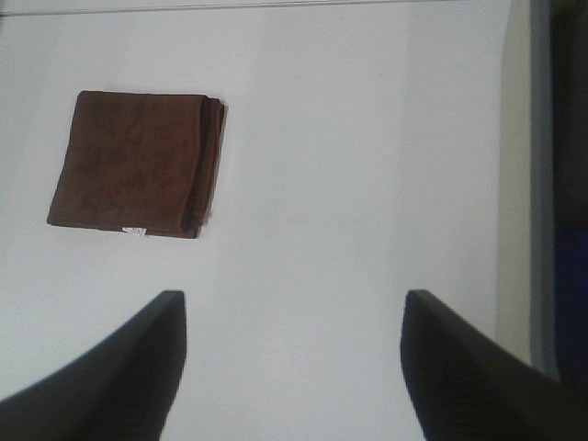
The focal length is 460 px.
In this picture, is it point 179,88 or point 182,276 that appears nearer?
point 182,276

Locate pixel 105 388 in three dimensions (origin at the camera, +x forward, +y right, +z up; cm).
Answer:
(7.3, -3.0, -2.9)

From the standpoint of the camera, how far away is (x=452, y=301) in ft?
1.27

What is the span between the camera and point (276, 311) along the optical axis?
421mm

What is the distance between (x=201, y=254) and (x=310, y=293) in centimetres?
11.7

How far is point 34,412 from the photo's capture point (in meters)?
0.07

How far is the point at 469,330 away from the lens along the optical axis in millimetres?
97

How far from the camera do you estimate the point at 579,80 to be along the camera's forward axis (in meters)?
0.37

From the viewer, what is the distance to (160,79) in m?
0.52

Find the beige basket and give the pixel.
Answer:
(516,184)

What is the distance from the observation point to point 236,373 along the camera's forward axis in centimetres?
41.5

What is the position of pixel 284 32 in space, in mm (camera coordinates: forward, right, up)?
(501, -11, 187)

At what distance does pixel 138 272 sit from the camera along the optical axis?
1.525 ft

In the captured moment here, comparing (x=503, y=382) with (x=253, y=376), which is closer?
(x=503, y=382)

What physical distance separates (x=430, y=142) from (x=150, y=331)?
381mm

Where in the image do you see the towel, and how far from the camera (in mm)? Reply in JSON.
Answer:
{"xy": [139, 164], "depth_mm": 481}

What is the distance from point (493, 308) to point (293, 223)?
187 mm

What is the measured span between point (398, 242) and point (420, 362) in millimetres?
311

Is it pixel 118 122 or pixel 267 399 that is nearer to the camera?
pixel 267 399
